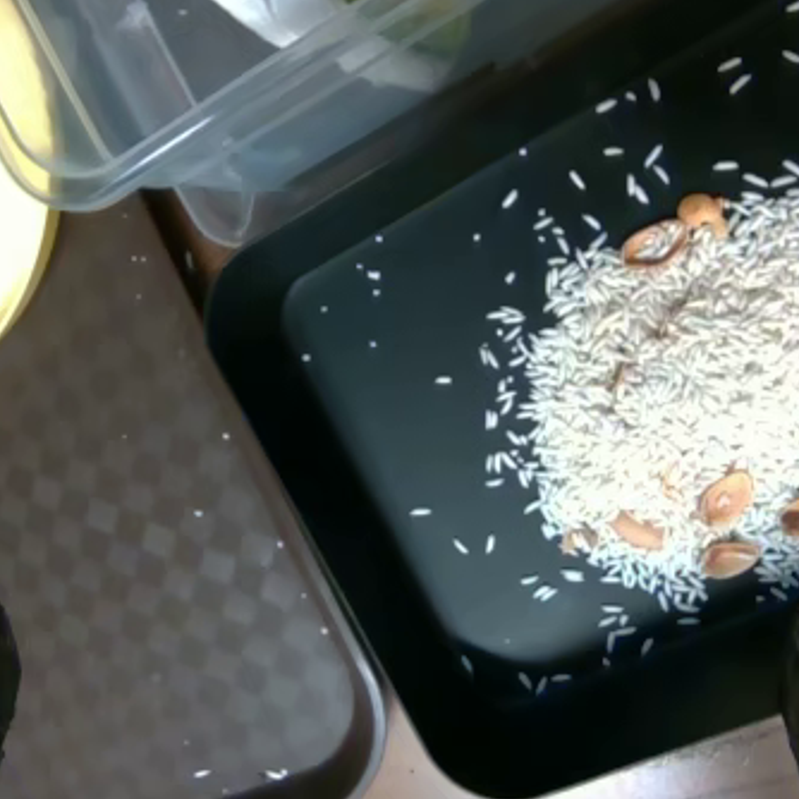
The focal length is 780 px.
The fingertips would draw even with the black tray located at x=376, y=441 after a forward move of 6.5 inches.
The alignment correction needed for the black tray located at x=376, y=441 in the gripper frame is 0.2 inches to the left and 2.2 inches down.
